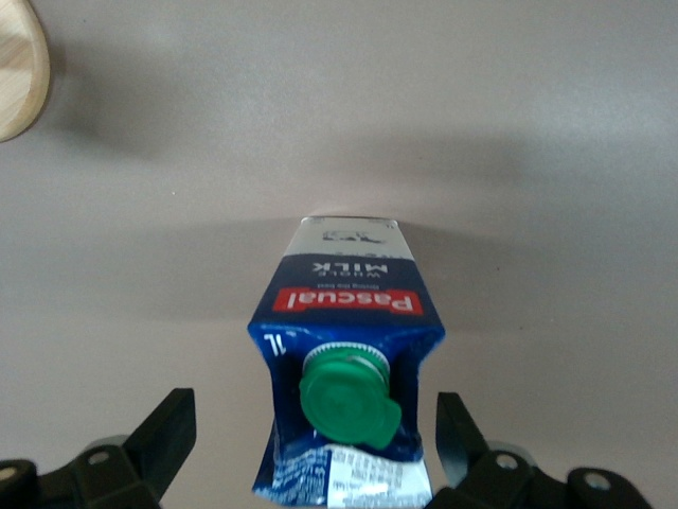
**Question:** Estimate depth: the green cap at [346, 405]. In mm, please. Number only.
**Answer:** 136

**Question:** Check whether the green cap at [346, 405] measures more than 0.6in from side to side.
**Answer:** yes

